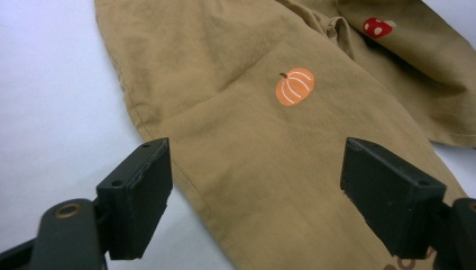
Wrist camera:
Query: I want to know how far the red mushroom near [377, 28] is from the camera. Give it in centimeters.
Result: 21.5 centimeters
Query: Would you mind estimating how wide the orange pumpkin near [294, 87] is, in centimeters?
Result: 2.6 centimeters
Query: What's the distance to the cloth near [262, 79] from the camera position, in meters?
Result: 0.186 meters
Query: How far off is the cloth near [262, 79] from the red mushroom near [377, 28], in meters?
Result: 0.121 meters
